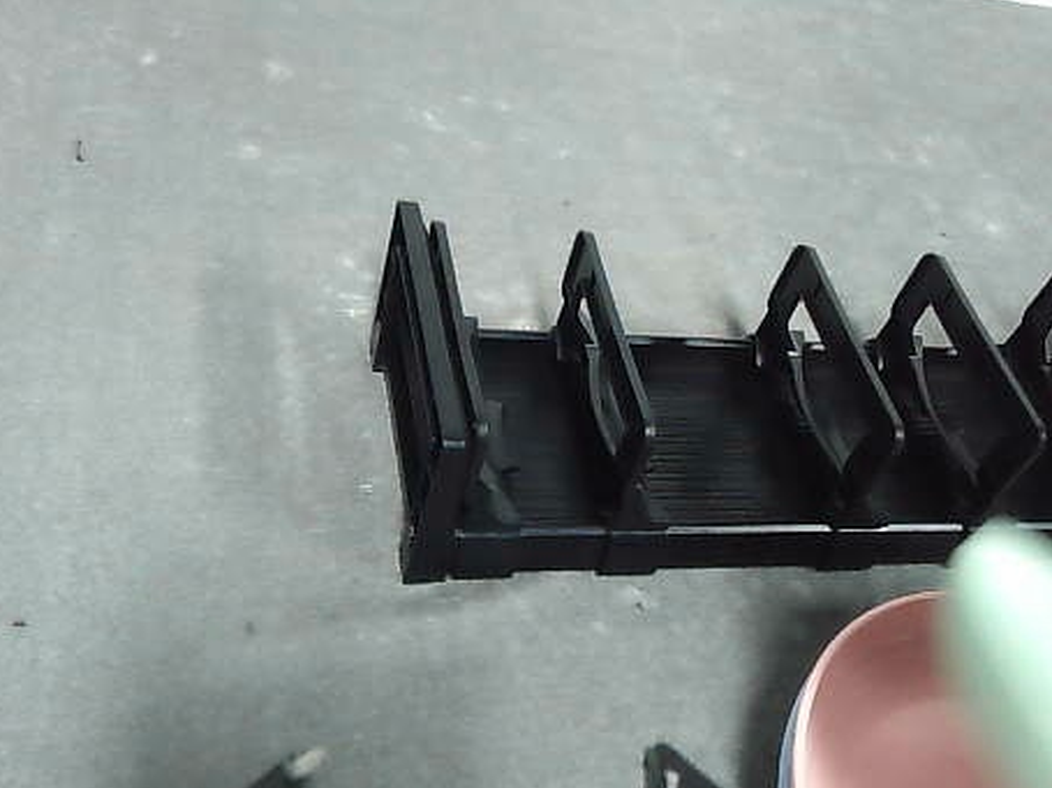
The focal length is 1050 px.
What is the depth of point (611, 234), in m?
0.528
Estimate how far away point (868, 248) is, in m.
0.567
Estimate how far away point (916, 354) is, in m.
0.472
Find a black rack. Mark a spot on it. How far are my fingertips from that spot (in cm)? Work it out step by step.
Where the fingertips would meet: pixel (490, 782), depth ≈ 12.3 cm
Black rack: pixel (766, 451), depth ≈ 44.8 cm
Ahead = object depth − fingertip depth = 44.8 − 12.3 = 32.5 cm
Right of the fingertips ≈ 12.0 cm
Down from the fingertips ≈ -6.3 cm
Distance = √(ahead² + right² + down²) = √(32.5² + 12.0² + (-6.3)²) = 35.2 cm
